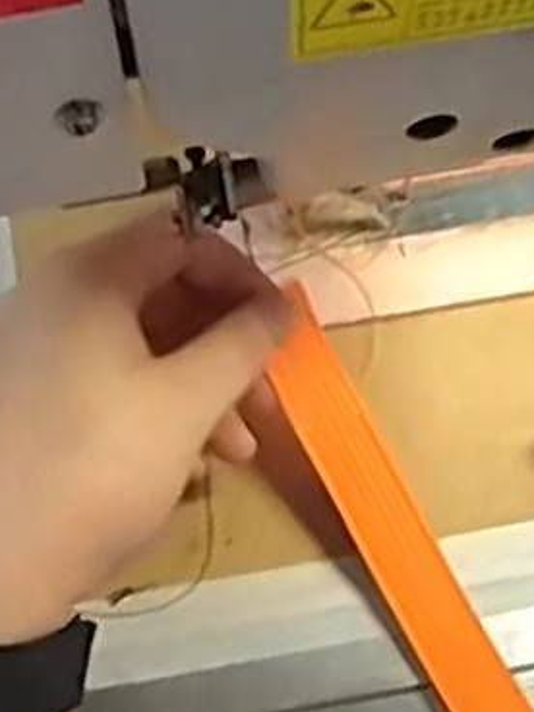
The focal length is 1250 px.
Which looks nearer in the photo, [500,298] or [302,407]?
[302,407]

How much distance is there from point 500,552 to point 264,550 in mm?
67

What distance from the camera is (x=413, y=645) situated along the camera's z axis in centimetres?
34.5

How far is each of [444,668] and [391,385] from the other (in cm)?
8.5

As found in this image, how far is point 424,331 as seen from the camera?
0.384 meters

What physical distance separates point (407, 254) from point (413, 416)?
0.052 m

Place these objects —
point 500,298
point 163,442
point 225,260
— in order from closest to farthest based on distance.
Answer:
point 163,442
point 225,260
point 500,298

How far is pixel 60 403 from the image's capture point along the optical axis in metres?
0.295

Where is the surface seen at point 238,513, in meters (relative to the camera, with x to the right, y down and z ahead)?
(-0.008, 0.046, 0.364)

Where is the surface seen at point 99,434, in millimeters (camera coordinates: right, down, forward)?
(-40, 19, 296)

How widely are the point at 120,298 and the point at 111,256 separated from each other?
0.011m

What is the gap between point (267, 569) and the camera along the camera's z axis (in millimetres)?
358

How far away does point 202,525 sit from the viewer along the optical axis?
1.190 feet

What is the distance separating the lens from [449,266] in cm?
38.9

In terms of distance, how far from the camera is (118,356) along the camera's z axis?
1.007 feet

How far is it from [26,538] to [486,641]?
5.35 inches

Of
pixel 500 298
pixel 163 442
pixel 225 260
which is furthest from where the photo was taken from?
pixel 500 298

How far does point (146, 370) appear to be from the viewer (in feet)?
1.013

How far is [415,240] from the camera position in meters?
0.390

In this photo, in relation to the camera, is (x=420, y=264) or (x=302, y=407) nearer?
(x=302, y=407)

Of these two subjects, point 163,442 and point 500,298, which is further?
point 500,298

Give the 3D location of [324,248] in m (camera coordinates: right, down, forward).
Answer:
(0.018, -0.033, 0.390)

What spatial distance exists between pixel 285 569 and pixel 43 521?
9.5 cm
